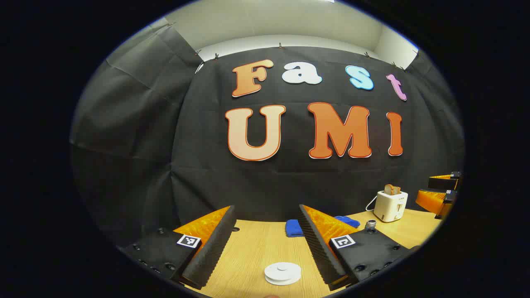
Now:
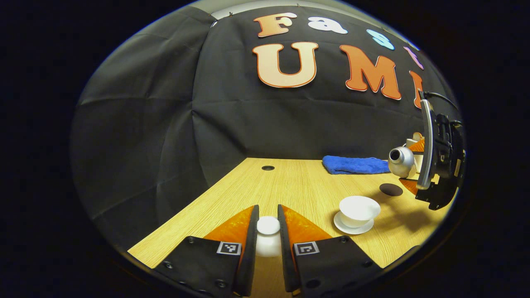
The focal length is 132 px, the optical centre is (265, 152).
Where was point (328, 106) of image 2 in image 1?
[291, 176]
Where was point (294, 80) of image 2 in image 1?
[259, 153]
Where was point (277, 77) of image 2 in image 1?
[244, 149]
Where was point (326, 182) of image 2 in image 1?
[279, 244]
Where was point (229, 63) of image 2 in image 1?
[204, 130]
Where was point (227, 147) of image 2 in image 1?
[201, 208]
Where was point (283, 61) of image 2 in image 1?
[251, 131]
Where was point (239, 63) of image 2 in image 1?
[213, 131]
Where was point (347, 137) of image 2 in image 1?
[310, 202]
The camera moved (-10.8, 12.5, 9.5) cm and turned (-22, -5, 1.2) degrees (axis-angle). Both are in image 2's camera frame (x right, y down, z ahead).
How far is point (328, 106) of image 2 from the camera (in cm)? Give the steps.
Same point in image 1: (291, 176)
Lens distortion: too large to triangulate
Depth by eye ≈ 52.7 cm
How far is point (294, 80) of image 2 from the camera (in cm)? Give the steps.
Same point in image 1: (259, 153)
Lens distortion: too large to triangulate
Depth by eye ≈ 51.8 cm
